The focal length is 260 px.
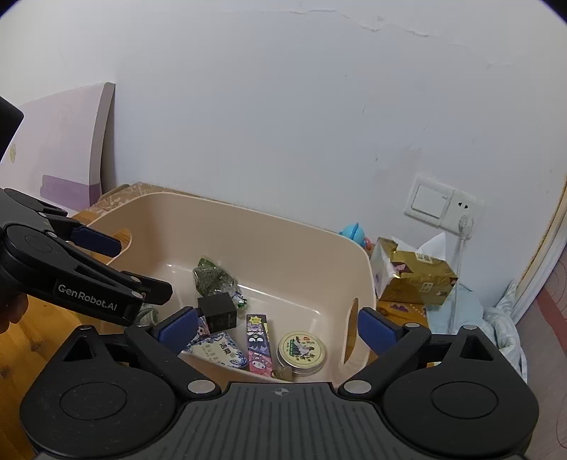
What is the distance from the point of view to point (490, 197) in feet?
1.380

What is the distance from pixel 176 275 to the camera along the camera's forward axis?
0.367 meters

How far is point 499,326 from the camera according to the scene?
0.382 meters

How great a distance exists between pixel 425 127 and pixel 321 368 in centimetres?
44.7

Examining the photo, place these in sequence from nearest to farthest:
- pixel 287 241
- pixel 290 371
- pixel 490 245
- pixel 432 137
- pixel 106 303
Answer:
pixel 106 303, pixel 290 371, pixel 287 241, pixel 432 137, pixel 490 245

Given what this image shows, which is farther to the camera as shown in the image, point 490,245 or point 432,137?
point 490,245

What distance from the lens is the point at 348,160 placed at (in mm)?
485

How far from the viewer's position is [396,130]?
0.429 metres

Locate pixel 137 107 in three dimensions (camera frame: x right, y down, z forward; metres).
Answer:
(-0.374, -0.368, 0.538)

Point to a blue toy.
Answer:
[352, 232]

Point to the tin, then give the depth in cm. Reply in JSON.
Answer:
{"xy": [301, 350], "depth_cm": 27.1}

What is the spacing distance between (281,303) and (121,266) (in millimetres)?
220

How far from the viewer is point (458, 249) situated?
1.617ft

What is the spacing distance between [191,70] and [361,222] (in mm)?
506

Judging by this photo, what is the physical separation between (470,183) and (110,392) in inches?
23.31

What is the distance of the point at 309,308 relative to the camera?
1.137 feet

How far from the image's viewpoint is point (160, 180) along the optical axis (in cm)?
63.0

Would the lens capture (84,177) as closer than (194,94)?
No

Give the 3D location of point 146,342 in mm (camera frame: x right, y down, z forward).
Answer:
(-44, 31, 75)

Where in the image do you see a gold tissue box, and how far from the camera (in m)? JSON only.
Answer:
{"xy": [414, 279], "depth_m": 0.364}
